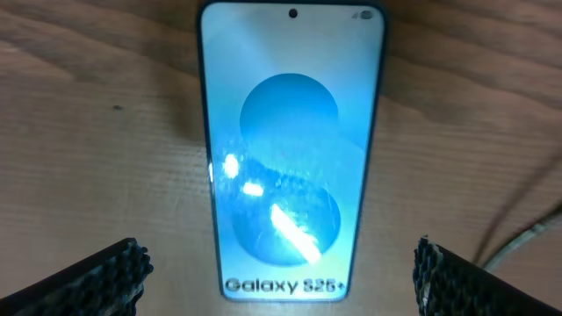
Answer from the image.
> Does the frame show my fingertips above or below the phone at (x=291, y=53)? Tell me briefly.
In the frame, the fingertips are below the phone at (x=291, y=53).
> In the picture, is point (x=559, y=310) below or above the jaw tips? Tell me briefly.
Point (x=559, y=310) appears below the jaw tips in the picture.
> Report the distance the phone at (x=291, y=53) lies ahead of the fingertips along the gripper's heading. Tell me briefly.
55mm from the fingertips.
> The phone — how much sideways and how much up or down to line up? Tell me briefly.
Just 4mm to the right and 59mm up.
